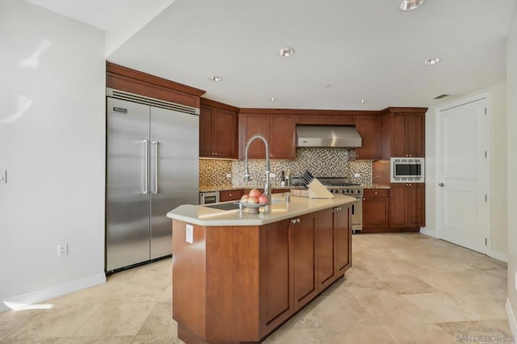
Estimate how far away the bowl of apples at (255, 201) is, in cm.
183.3
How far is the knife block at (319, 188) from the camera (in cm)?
273.2
